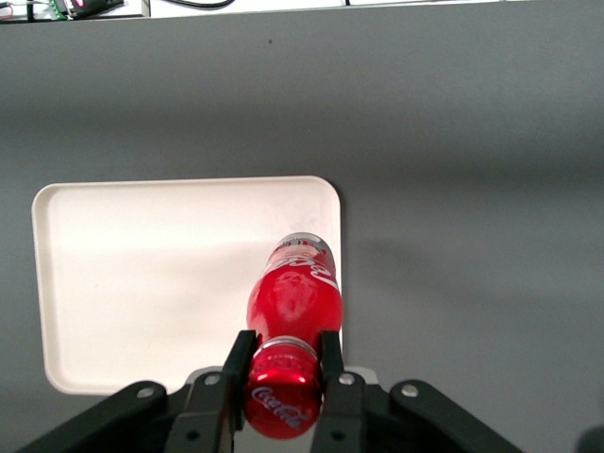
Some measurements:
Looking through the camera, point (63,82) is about 42.9 cm away.
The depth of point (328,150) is 41.3 cm.
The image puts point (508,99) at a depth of 39.6 cm.
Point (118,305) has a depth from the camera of 44.5 cm.
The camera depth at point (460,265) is 41.3 cm.
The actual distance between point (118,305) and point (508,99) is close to 51.3 cm.
